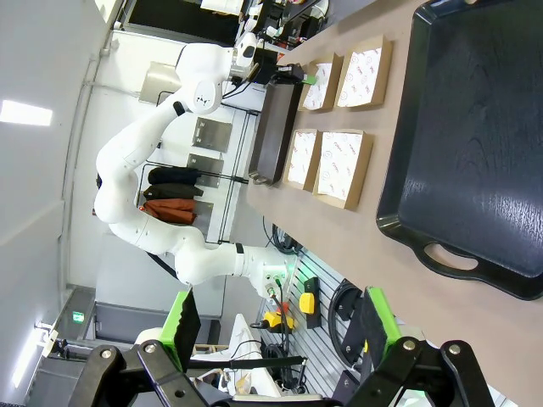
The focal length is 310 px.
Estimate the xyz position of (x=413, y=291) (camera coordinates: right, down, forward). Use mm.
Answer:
(198, 113, 392)

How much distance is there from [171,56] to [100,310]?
3.747m

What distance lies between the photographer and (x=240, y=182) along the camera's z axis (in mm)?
4319

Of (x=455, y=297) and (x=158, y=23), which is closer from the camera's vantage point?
(x=455, y=297)

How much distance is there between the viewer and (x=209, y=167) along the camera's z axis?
4125mm

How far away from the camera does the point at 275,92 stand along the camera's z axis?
3.535 feet

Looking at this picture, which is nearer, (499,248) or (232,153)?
(499,248)

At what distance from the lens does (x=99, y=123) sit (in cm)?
344.4

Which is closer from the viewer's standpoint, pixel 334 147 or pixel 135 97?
pixel 334 147

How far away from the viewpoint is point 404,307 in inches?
15.74

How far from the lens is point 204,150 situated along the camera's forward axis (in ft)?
13.288

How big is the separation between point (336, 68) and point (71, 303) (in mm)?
4416

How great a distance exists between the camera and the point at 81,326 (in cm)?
332.5

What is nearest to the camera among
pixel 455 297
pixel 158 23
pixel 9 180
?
pixel 455 297

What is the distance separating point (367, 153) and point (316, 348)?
584 mm

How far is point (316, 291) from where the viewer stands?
2.885 feet

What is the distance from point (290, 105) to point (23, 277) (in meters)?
3.001

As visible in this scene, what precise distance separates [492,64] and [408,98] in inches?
5.91

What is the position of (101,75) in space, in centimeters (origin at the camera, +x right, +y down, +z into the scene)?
(-222.6, -177.0, 330.3)

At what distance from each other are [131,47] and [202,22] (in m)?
1.024

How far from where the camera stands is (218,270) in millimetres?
1012

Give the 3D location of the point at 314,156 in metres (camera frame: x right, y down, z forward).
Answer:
(0.097, -0.126, 0.702)

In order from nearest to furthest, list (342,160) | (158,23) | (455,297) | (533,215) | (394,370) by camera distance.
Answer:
1. (394,370)
2. (533,215)
3. (455,297)
4. (342,160)
5. (158,23)
